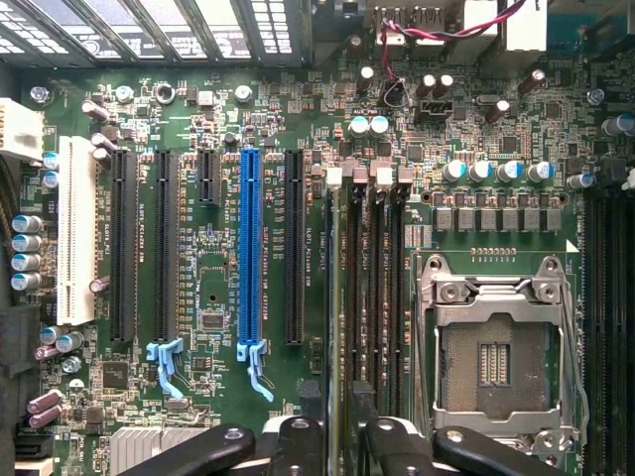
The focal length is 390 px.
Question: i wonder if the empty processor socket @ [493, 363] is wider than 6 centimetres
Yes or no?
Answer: No.

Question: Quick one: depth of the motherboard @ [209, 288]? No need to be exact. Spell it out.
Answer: Nineteen centimetres.

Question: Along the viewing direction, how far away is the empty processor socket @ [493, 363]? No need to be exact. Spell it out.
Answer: Nineteen centimetres.

